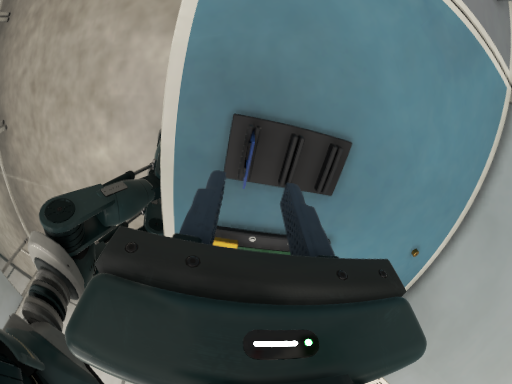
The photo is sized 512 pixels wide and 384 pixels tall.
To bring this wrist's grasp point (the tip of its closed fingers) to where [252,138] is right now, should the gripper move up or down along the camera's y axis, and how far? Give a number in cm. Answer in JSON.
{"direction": "up", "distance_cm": 4.9}

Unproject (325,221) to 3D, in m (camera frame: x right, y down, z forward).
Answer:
(0.107, 0.045, 0.298)

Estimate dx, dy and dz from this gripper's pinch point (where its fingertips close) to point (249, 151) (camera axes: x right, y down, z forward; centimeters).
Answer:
(-0.5, -3.7, 4.3)

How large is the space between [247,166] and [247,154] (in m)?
0.014

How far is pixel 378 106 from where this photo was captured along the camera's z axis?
0.210 metres

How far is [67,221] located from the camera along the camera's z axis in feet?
1.005

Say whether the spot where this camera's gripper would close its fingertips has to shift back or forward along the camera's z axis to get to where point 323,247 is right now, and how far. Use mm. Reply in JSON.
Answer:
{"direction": "back", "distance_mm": 60}

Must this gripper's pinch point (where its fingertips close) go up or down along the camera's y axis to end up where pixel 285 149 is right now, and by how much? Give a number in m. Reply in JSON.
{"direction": "up", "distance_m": 0.047}

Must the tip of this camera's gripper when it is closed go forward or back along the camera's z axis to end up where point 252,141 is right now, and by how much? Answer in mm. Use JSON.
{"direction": "forward", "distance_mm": 30}

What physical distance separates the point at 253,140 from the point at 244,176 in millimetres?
43

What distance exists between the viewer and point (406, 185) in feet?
0.893

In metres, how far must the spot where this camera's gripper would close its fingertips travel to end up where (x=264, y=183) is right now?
0.102

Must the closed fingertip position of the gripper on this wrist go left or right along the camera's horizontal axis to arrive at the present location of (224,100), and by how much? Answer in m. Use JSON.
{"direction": "left", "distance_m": 0.033}

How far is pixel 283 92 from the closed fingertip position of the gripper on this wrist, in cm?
12.2

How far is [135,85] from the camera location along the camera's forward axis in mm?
882

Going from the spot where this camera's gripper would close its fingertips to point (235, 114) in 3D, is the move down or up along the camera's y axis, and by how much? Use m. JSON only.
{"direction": "up", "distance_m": 0.082}

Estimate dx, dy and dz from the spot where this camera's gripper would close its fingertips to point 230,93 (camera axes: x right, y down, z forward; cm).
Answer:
(-2.6, -10.5, 4.9)

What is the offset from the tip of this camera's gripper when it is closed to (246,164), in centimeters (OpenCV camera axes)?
(-0.9, -2.6, 5.9)

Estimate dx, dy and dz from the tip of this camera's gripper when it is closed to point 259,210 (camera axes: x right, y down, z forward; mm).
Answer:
(6, 28, 128)

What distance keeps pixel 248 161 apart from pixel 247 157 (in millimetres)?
11
